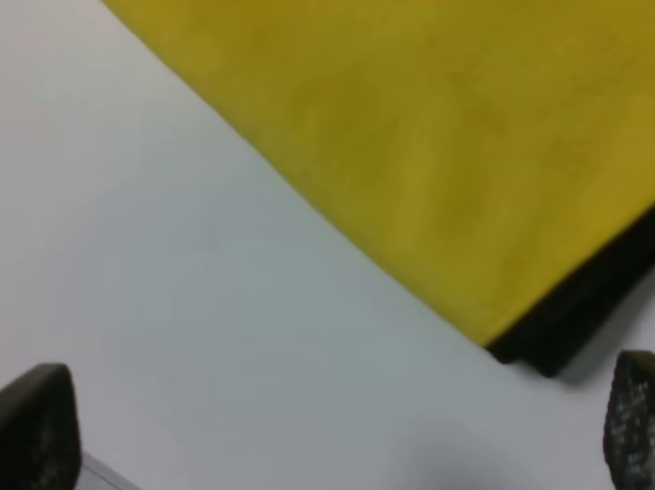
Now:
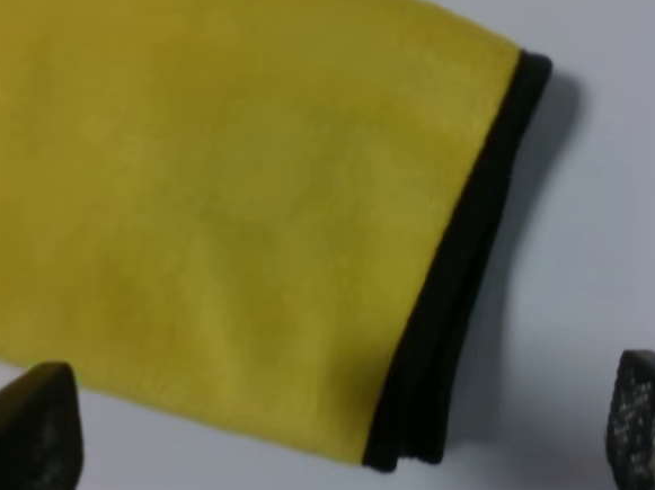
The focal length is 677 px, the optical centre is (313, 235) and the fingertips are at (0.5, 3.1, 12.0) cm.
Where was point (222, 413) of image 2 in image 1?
[386, 252]
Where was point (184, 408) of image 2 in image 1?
[356, 231]
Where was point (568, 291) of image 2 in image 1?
out of view
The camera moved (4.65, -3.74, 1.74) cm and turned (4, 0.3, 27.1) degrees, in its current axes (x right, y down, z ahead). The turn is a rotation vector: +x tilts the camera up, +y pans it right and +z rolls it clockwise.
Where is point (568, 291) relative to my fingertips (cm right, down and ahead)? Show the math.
In image 1: out of view, so can't triangulate
Estimated depth ≈ 20.9 cm
Right of the camera = (x - centre x) · depth / focal length = (568 - 313) · 20.9 / 677 = 7.9 cm
Down from the camera = (y - centre y) · depth / focal length = (291 - 235) · 20.9 / 677 = 1.7 cm
From the fingertips = (right, down, depth) - fingertips = (7.9, 1.7, 20.9) - (0.5, 3.1, 12.0) = (7.4, -1.4, 8.9) cm
If I closed now, would that point be between the fingertips? no
